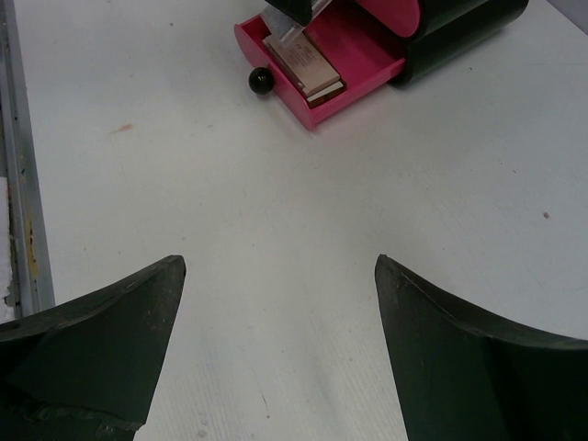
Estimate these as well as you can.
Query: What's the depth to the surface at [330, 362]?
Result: Approximately 31.1 cm
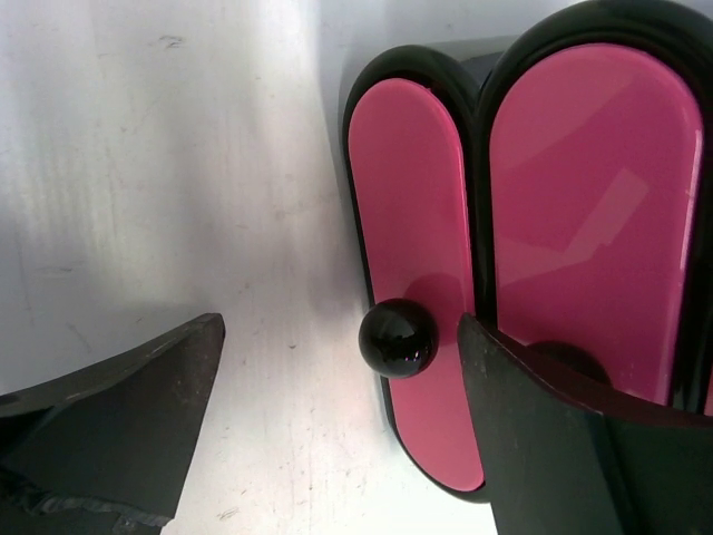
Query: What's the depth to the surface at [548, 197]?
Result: Approximately 10.4 cm
